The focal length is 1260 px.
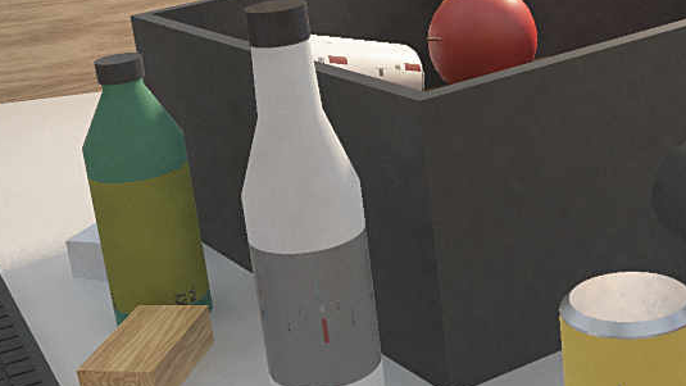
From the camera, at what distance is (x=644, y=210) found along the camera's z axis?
2.427ft

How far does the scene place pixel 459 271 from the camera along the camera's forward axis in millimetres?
678

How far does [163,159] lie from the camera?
788mm

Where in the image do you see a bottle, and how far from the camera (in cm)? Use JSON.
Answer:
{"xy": [142, 195], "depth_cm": 78.8}

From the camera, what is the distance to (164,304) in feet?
2.666

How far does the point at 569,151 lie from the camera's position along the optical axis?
69.9cm

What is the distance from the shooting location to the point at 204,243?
3.168 ft

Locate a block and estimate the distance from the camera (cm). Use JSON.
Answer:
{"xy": [146, 358], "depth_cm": 72.8}

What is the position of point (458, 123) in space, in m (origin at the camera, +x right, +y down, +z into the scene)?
(0.060, -0.036, 0.655)

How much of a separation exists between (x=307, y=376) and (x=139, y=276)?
0.208 meters

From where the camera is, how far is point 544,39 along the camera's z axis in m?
1.004

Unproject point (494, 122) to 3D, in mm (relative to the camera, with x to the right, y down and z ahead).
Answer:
(80, -37, 667)

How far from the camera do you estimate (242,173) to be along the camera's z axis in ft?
2.834
